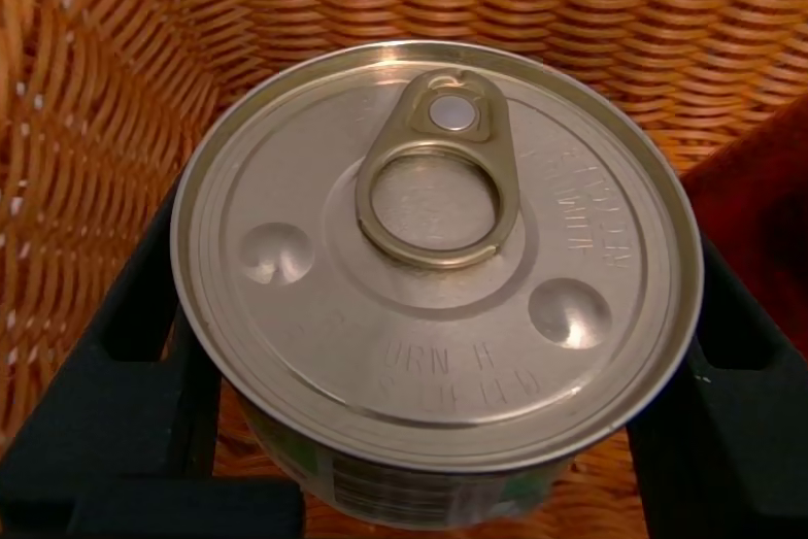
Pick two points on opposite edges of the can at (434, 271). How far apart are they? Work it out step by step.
True span ≈ 6.7 cm
Endpoints: (260, 87), (596, 442)
Apparent span = √((596 - 260)² + (442 - 87)²) = 489 px
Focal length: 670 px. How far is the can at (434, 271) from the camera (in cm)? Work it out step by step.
Depth = focal length · true span / apparent span = 670 · 6.7 / 489 = 9.2 cm
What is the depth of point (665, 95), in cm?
22.0
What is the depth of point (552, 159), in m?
0.099
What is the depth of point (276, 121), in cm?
10.2
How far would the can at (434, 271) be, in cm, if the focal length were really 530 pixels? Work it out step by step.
Depth = focal length · true span / apparent span = 530 · 6.7 / 489 = 7.3 cm
